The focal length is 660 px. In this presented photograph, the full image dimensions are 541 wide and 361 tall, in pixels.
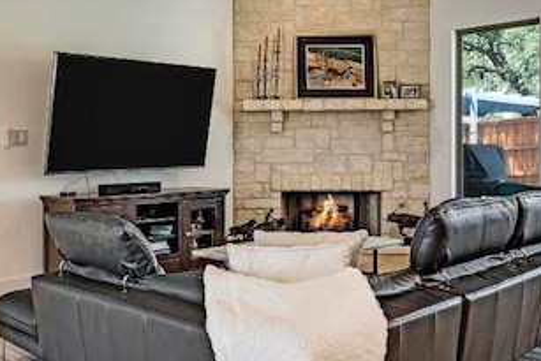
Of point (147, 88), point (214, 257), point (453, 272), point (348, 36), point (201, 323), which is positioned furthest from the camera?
point (348, 36)

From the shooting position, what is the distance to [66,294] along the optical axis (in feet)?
9.29

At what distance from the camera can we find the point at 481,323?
2813 millimetres

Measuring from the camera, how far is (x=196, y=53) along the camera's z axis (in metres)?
6.37

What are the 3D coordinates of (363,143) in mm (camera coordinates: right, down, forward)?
(962, -390, 6855)

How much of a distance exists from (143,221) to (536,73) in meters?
3.86

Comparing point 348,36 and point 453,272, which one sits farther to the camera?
point 348,36

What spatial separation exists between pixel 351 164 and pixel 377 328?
15.5 ft

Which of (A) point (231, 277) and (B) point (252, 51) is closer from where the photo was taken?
(A) point (231, 277)

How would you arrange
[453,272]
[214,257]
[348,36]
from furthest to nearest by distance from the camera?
[348,36], [214,257], [453,272]

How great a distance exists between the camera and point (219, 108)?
6.61m

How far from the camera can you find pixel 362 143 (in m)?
6.85

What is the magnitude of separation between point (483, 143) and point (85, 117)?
3.91 meters

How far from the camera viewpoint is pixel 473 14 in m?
6.50

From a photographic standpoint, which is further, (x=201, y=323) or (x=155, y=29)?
(x=155, y=29)

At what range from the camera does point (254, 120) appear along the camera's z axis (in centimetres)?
679

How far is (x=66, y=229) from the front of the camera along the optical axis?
9.63ft

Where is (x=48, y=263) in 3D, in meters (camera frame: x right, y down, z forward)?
(-1.75, 0.65, 5.13)

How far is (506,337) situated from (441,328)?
0.68m

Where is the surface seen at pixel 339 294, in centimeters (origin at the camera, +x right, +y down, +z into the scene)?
(23, 38, 223)

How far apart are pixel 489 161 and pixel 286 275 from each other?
15.4ft

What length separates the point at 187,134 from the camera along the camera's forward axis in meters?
6.05

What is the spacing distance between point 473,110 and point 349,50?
1383mm
